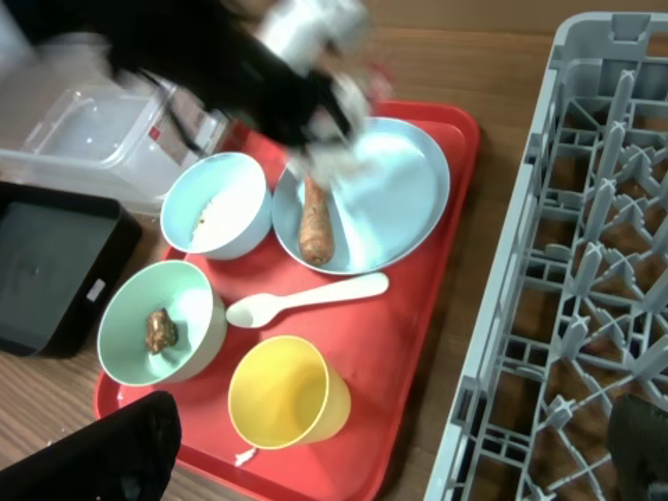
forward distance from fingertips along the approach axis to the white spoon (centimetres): 29.3
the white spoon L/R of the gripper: left
